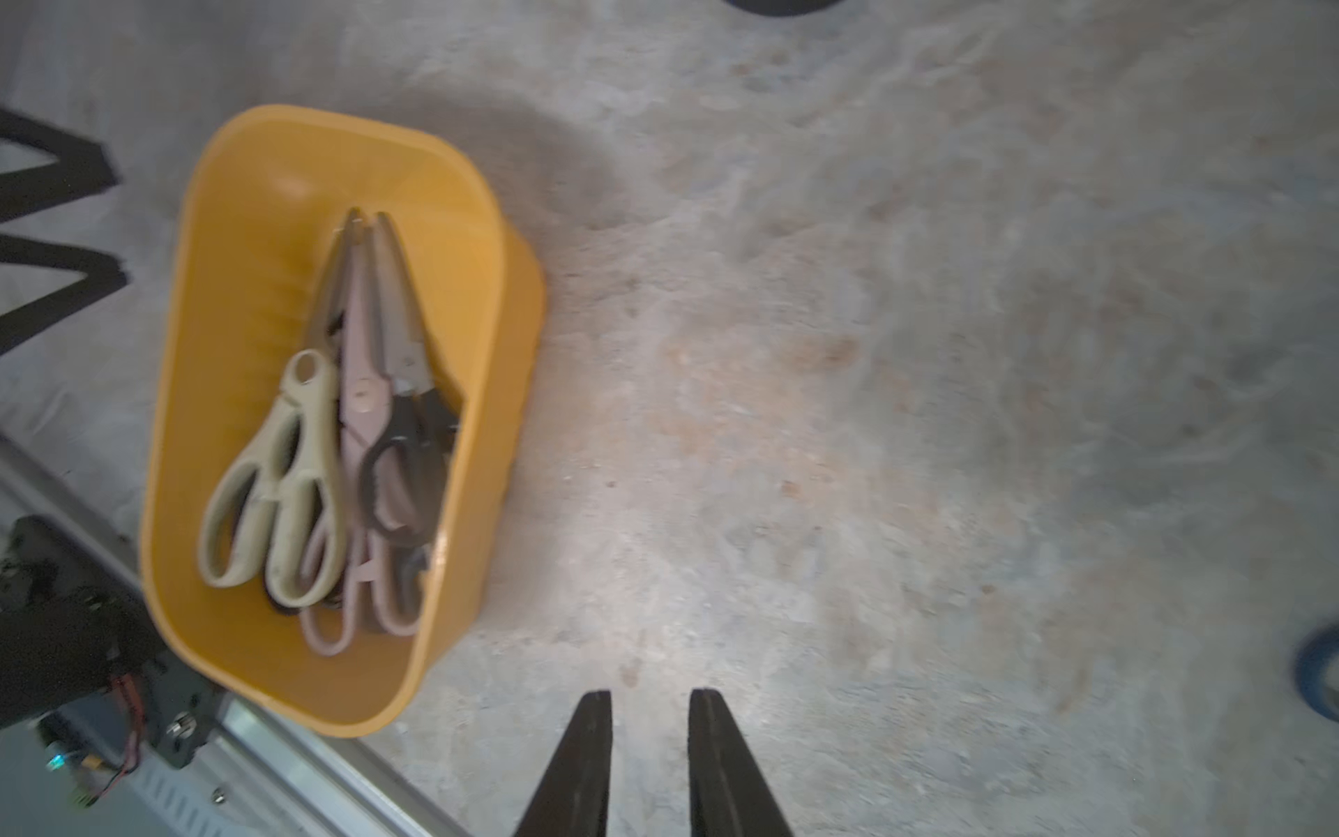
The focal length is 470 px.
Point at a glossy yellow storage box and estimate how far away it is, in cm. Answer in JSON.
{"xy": [290, 164], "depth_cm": 22.6}
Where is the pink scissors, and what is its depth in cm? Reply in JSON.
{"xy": [379, 559], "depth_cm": 23.8}
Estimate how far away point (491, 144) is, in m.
0.254
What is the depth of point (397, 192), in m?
0.249
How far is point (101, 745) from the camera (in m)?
0.316
